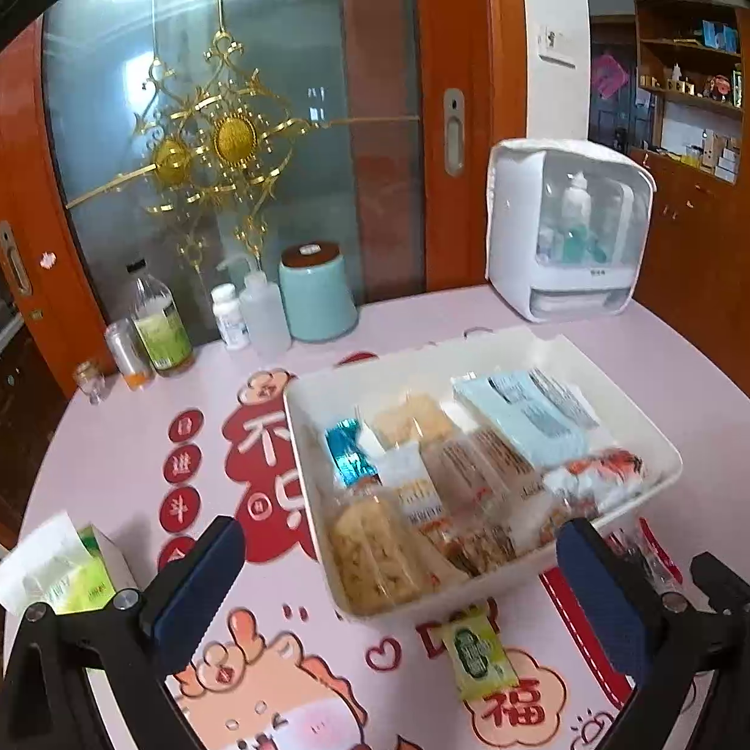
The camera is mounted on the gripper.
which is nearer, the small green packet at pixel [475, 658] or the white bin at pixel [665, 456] the small green packet
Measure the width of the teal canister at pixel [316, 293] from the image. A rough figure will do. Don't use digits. ten centimetres
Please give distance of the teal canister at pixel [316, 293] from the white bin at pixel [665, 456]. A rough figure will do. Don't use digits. forty-seven centimetres
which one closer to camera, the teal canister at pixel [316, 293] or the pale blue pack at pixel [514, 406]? the pale blue pack
